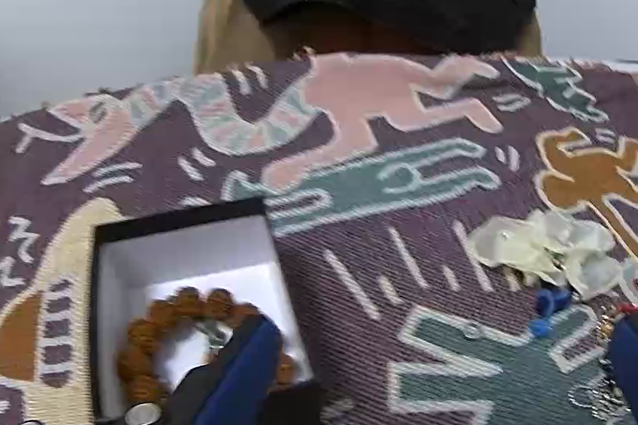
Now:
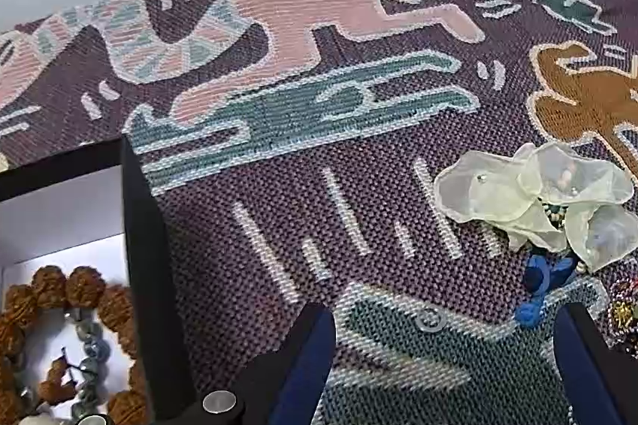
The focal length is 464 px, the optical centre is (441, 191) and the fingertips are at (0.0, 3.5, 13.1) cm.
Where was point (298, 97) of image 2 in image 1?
[364, 174]
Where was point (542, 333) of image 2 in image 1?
[550, 341]
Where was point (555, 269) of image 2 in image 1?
[558, 298]
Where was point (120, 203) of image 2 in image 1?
[267, 242]
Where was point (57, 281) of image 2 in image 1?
[194, 298]
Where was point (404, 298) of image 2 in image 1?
[453, 317]
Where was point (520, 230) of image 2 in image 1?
[533, 270]
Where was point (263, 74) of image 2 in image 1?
[333, 154]
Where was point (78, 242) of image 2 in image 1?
[211, 271]
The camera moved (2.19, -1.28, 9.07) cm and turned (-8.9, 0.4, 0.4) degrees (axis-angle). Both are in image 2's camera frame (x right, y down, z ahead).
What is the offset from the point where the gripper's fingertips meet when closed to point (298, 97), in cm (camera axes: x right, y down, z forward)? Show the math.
Match in image 1: (364, 174)
Lens distortion: too large to triangulate
Depth by eye ≈ 26.2 cm
Right of the camera ≈ -8.5 cm
Down from the camera ≈ -5.5 cm
From the fingertips = (right, down, depth) - fingertips = (-8.5, -5.5, 26.2) - (0.0, 3.5, 13.1) = (-8.5, -9.0, 13.1) cm
Would closing now pinch that exact spot? no
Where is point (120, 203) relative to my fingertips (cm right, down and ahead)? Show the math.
Match in image 1: (267, 242)
Lens distortion: too large to triangulate
Depth by eye ≈ 16.6 cm
Right of the camera ≈ -13.9 cm
Down from the camera ≈ 0.5 cm
From the fingertips = (right, down, depth) - fingertips = (-13.9, 0.5, 16.6) - (0.0, 3.5, 13.1) = (-13.9, -3.0, 3.5) cm
Would closing now pinch that exact spot? no
